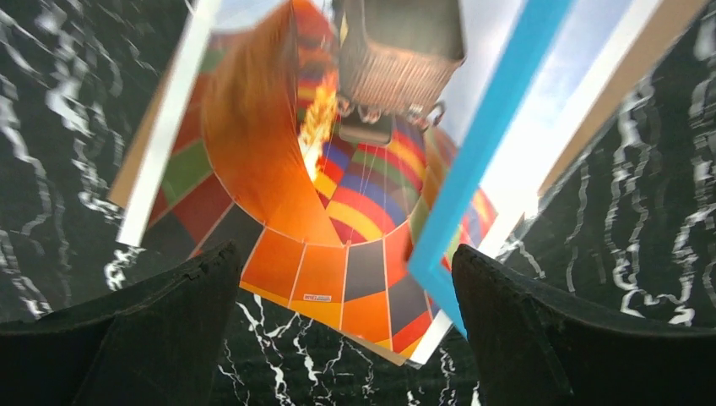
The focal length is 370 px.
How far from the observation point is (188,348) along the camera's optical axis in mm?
105

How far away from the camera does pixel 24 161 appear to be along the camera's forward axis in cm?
30.3

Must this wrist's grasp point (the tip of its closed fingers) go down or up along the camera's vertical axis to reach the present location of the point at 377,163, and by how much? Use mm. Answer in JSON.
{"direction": "up", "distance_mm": 52}

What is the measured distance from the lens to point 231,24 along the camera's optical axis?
0.267 m

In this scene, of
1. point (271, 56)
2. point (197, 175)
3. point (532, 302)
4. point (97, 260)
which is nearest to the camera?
point (532, 302)

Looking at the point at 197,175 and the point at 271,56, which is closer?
the point at 271,56

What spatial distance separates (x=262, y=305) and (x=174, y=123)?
17.6 centimetres

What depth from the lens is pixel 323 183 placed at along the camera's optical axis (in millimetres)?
300

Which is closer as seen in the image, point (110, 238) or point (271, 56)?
point (271, 56)

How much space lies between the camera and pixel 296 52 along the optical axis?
0.891 feet

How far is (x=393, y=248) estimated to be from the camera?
1.040 feet

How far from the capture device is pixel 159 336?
89 millimetres

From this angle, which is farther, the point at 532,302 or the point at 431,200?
the point at 431,200

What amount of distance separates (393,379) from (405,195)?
0.620 ft

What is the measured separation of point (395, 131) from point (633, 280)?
0.256m

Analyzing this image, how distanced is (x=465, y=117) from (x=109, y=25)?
0.280m

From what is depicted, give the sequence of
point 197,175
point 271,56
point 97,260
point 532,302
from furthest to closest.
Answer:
point 97,260, point 197,175, point 271,56, point 532,302

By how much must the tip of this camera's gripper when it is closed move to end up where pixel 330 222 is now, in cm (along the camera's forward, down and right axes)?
(16.1, -0.4, -1.5)

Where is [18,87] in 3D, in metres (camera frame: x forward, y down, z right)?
(0.286, -0.094, -0.264)

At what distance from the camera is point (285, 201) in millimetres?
305

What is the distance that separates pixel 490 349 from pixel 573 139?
244 mm

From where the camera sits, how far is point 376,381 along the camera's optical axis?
362mm

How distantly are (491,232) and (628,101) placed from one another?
5.71 inches

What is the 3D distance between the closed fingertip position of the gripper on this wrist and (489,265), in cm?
5.7

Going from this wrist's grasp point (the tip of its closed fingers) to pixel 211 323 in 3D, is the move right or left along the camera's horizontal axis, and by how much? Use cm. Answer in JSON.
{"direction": "left", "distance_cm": 4.5}

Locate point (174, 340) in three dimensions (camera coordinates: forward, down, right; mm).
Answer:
(96, 36, -47)

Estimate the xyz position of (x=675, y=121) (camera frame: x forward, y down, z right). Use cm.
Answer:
(28.5, -6.7, 25.7)
